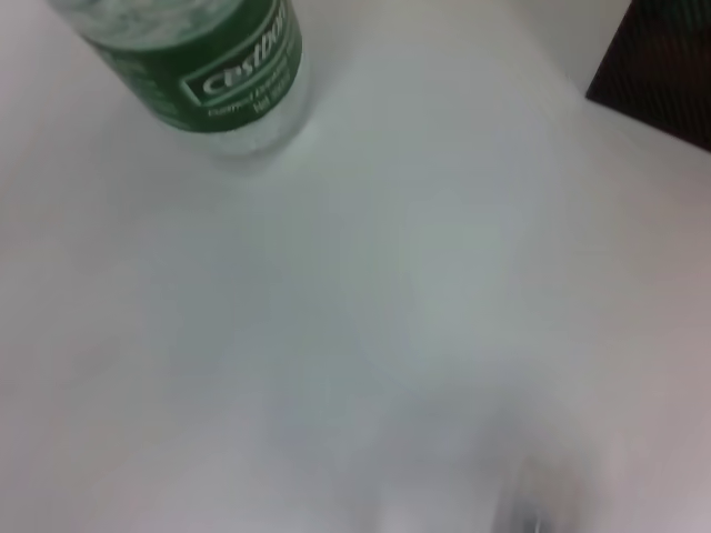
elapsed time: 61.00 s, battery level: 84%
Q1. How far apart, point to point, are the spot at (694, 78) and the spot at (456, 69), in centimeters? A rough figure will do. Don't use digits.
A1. eight centimetres

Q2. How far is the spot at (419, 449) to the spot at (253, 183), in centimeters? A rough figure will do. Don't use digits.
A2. eleven centimetres

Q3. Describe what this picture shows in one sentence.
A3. A clear bottle with a green label stands at the top left of a pale surface, with part of a dark, ridged object at the top right and a blurry shape at the bottom edge.

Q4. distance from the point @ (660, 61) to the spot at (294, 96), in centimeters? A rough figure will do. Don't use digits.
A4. eleven centimetres

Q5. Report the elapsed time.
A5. The elapsed time is 61.00 s.

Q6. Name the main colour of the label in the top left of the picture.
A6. The label is mainly green.

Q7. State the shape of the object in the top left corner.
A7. Round and cylindrical

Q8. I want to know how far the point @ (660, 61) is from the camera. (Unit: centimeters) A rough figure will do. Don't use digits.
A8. twenty centimetres

